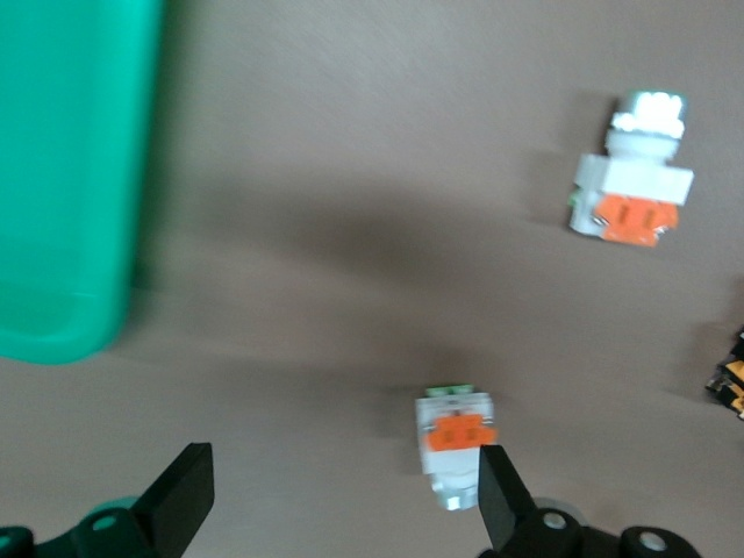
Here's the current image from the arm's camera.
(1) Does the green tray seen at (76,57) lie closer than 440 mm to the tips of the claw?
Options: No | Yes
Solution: Yes
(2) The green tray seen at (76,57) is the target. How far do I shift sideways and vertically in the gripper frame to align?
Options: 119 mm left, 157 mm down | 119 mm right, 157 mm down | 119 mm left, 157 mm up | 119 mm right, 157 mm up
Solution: 119 mm left, 157 mm up
